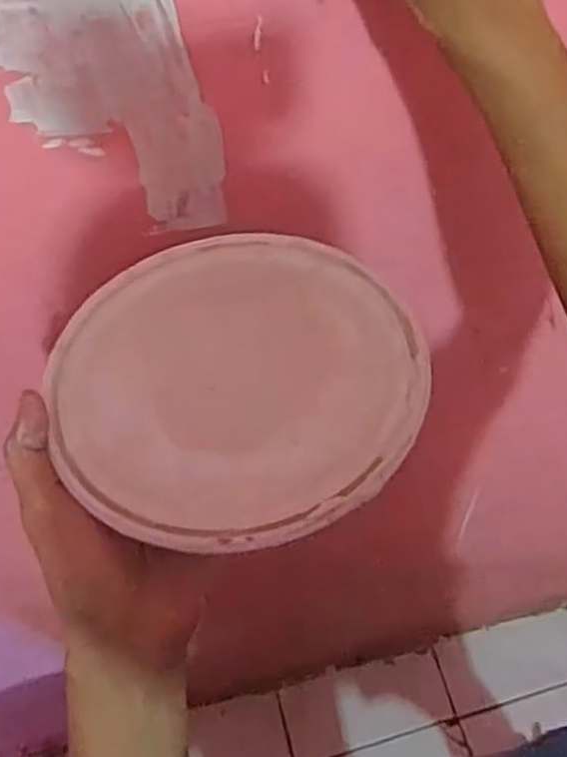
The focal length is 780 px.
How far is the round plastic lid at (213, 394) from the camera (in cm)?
37.2
